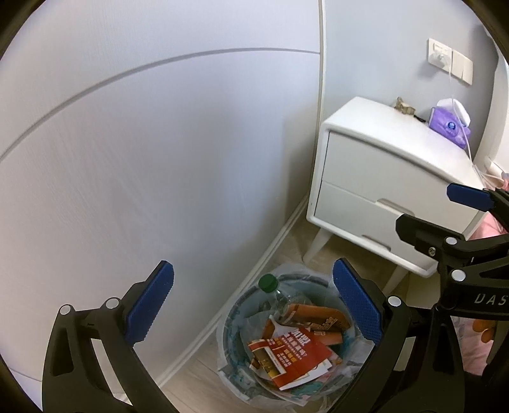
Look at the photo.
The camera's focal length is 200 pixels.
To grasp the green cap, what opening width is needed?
Something like 3.2 cm.
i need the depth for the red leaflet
Its depth is about 25.0 cm.
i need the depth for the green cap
About 30.0 cm.
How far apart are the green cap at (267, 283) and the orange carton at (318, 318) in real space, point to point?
Somewhere around 11.5 cm.
